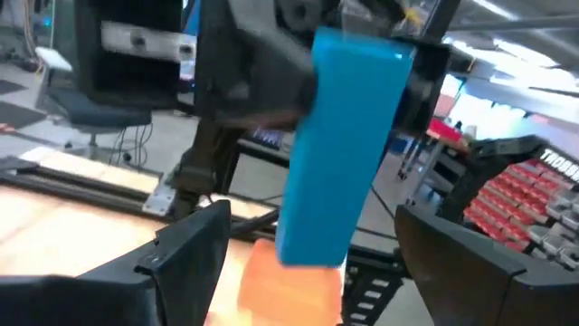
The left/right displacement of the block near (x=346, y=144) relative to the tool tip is 0.6 cm to the right.
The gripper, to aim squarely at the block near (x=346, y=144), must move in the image up.
